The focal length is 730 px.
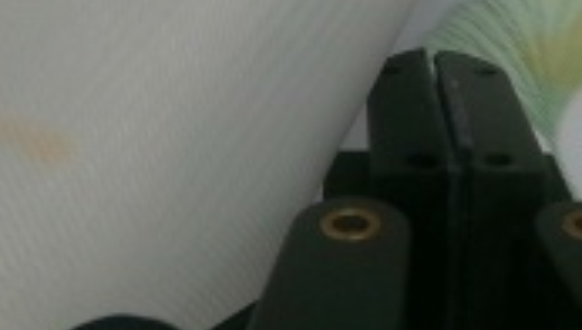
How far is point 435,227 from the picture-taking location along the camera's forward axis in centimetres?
8.3

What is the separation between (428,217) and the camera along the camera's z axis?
3.27 inches

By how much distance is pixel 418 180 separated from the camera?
0.082 metres

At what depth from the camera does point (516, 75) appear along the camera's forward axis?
13.4 cm

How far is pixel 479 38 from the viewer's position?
0.452 feet

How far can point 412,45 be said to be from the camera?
5.43 inches
